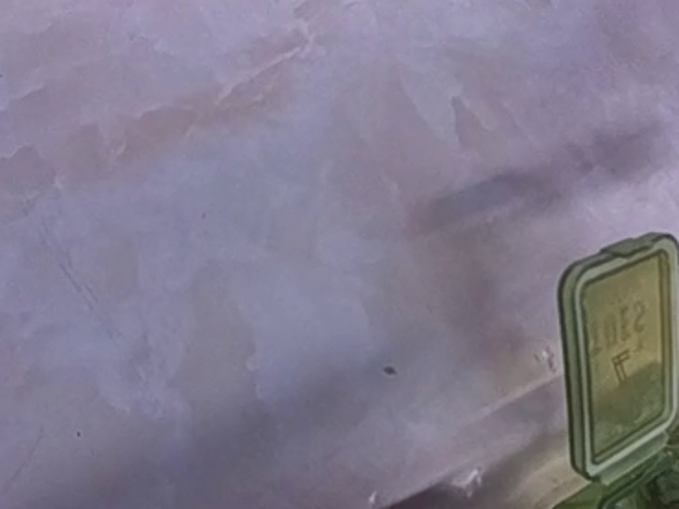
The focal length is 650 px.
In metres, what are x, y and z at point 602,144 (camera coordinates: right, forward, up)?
(0.069, 0.161, 0.030)

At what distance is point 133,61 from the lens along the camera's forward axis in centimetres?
13.1

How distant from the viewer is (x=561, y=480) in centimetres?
12.5

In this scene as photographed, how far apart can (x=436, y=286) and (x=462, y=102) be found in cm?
4.8

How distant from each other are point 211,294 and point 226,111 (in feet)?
0.13

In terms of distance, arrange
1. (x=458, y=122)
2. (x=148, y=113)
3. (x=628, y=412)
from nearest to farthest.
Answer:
1. (x=628, y=412)
2. (x=148, y=113)
3. (x=458, y=122)

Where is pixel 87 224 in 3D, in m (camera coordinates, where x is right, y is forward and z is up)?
(-0.047, 0.116, 0.006)

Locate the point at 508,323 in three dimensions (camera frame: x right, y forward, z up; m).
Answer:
(0.036, 0.134, -0.014)

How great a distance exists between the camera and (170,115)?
12.9cm

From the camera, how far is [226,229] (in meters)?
0.12

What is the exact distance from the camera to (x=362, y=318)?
12.5cm

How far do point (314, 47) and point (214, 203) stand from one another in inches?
1.82

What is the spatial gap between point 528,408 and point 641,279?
0.04m

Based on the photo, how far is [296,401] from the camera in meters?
0.12

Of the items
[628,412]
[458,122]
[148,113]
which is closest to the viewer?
[628,412]

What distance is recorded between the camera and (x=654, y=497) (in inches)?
4.19

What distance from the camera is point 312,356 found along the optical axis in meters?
0.12

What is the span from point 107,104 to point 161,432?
0.07m

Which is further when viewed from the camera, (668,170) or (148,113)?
(668,170)

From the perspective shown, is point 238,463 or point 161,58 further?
point 161,58

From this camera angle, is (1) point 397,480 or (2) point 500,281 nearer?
(1) point 397,480

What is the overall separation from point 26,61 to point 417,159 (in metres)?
0.09

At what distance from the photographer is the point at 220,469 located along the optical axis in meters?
0.11
